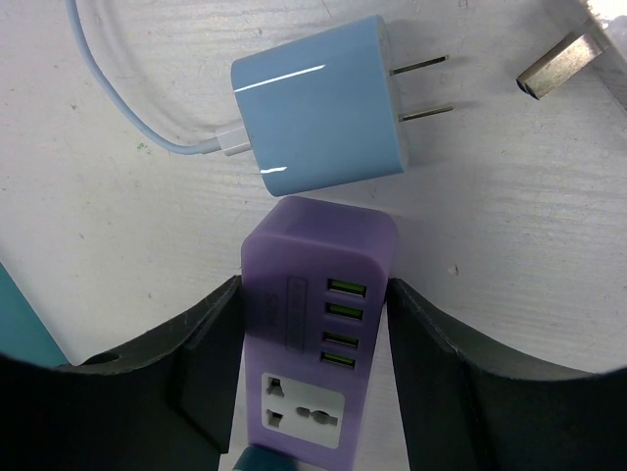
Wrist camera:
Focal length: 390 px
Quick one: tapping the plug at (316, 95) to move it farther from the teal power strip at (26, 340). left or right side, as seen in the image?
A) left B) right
A)
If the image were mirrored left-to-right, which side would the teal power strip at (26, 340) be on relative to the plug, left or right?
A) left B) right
B)
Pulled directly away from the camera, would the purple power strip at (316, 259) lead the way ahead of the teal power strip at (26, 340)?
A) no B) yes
A)
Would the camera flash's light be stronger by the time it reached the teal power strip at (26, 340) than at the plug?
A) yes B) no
B)
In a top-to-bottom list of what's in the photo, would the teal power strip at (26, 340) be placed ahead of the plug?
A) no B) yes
A)
